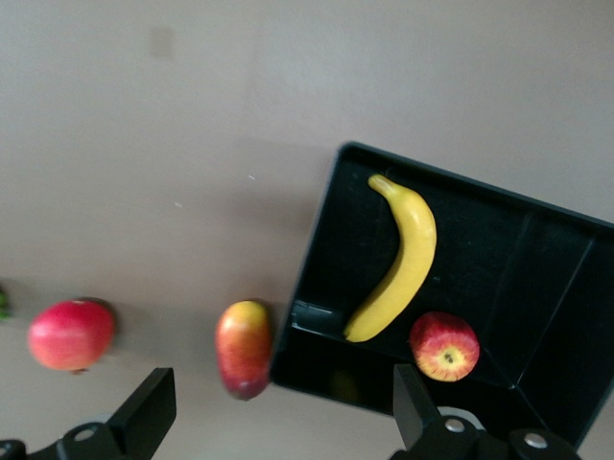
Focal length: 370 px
Compute the depth of the mango seen at (245, 348) in camera coordinates.
A. 40.5 cm B. 61.4 cm C. 93.1 cm
A
i need the depth for the banana seen at (398, 260)
A. 24.7 cm B. 65.2 cm C. 40.1 cm D. 15.2 cm
C
Could you work out the distance between the box seen at (508, 249) and the apple seen at (443, 346)?
A. 55.4 cm B. 21.7 cm C. 34.6 cm D. 13.6 cm
D
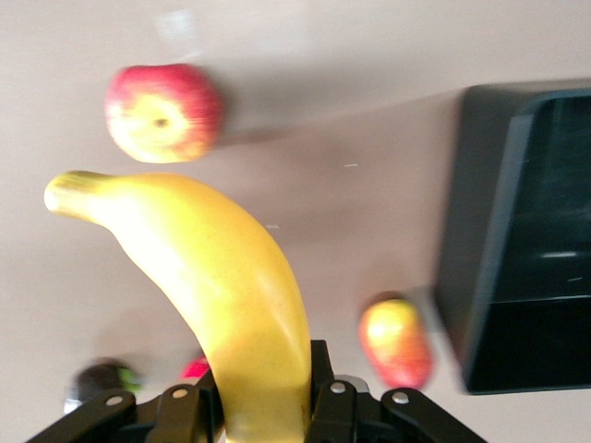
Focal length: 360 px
Compute the depth of the banana seen at (221, 268) in camera coordinates.
A. 16.5 cm B. 10.8 cm
B
i need the depth for the spot at (383, 241)
A. 34.1 cm B. 15.9 cm
A
Could you work out the distance between the banana seen at (221, 268) and the spot at (247, 108)?
A. 20.3 cm B. 30.4 cm
A
